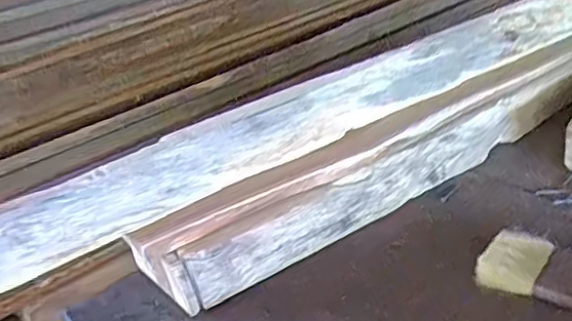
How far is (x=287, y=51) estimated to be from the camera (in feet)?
4.793

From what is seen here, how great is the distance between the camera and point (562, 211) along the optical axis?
1.432 feet

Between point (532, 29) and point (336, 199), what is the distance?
0.940ft

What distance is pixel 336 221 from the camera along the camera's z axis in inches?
17.57

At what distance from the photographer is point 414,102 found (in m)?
0.506

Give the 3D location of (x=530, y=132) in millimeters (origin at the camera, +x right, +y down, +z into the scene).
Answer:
(222, -25, 546)

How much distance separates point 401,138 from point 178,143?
173 millimetres

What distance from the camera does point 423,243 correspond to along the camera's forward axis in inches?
16.90

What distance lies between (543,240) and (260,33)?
1234 mm

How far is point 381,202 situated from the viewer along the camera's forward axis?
46.7cm

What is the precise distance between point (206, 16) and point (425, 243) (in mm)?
1175

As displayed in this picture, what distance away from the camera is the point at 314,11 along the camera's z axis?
1582 mm

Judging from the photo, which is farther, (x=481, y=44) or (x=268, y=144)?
(x=481, y=44)

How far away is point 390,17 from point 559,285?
51.44 inches

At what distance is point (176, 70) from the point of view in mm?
1507

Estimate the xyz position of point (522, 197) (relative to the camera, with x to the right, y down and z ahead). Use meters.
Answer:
(0.180, 0.028, 0.459)

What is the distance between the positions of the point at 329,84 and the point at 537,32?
0.800ft

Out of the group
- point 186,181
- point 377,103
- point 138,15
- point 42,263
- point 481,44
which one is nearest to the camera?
point 42,263

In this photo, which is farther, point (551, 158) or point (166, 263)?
point (551, 158)

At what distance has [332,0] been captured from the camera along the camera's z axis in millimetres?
1588

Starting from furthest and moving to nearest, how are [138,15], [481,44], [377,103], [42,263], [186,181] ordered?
1. [138,15]
2. [481,44]
3. [377,103]
4. [186,181]
5. [42,263]

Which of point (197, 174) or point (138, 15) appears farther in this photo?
point (138, 15)

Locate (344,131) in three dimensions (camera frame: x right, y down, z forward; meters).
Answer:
(0.046, -0.023, 0.475)
